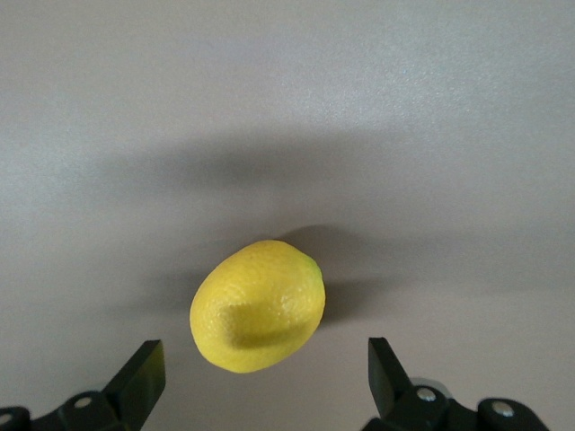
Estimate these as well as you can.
- Quick check: width of the lemon at pixel x=256, y=310? (in cm)
- 7.7 centimeters or so.
- Could you estimate how far the lemon at pixel x=256, y=310 is from the camera? (in cm)
- 16.9 centimeters or so.
